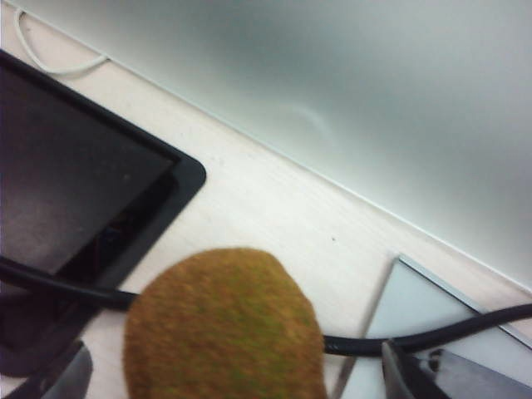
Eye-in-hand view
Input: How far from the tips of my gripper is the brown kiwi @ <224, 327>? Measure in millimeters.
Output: 5mm.
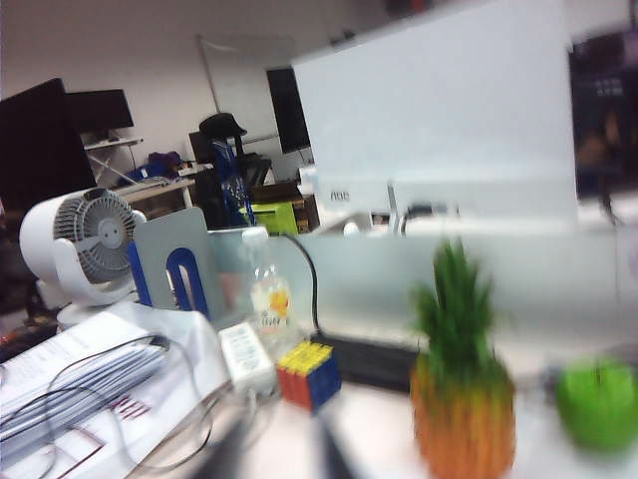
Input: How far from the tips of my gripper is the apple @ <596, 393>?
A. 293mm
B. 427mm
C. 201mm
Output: B.
